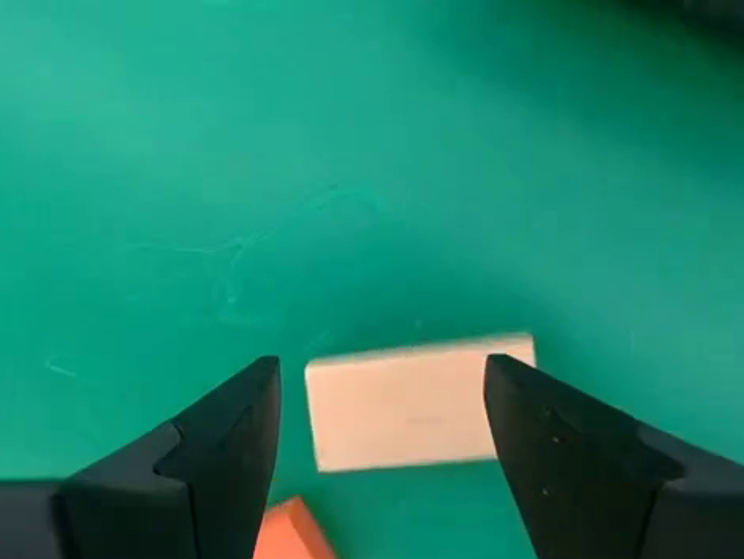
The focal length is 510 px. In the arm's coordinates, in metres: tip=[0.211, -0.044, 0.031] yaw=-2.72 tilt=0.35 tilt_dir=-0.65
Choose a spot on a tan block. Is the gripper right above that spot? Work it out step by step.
Tan block: pixel (421, 404)
Where the gripper would land: (388, 353)
Offset right in the image ≈ 0.009 m
Offset up in the image ≈ -0.013 m
Image right, in the arm's axes = (cos(yaw), sin(yaw)) = (cos(-2.72), sin(-2.72)) = (-0.912, -0.409)
Image up, in the arm's axes = (-sin(yaw), cos(yaw)) = (0.409, -0.912)
Move = offset right · image right + offset up · image up = 0.009 · (-0.912, -0.409) + (-0.013) · (0.409, -0.912) = (-0.014, 0.008) m
Goal = tip + move = (0.211, -0.044) + (-0.014, 0.008) = (0.197, -0.036) m
Length of the move = √((-0.014)² + 0.008²) = 0.016 m
Lined up (within 0.02 m)? 0.016 < 0.02, so yes
